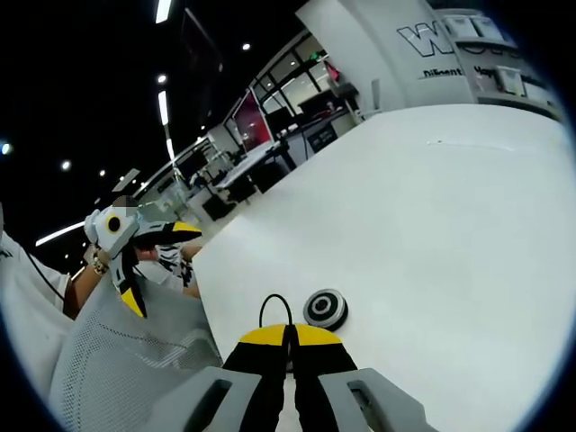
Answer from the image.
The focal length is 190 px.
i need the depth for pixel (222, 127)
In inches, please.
166.7 inches

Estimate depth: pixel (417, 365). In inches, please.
3.6 inches

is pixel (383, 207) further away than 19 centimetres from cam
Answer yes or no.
Yes

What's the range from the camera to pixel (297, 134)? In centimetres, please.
181.0 centimetres

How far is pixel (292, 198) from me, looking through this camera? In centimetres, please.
45.6 centimetres

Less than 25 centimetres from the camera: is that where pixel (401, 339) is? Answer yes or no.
Yes

